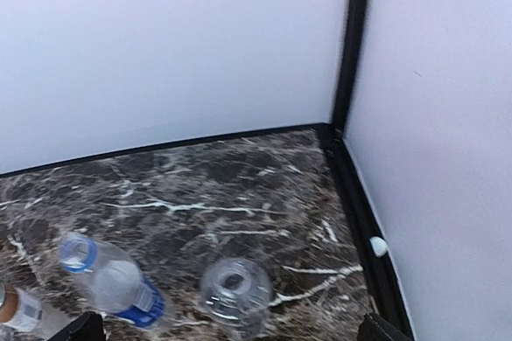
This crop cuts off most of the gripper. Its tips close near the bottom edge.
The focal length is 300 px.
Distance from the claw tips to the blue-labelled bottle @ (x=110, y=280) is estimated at one hundred eighty-one millimetres.
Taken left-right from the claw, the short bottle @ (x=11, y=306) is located two hundred fifty-eight millimetres to the left.
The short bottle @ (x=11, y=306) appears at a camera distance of two hundred sixty-eight millimetres.
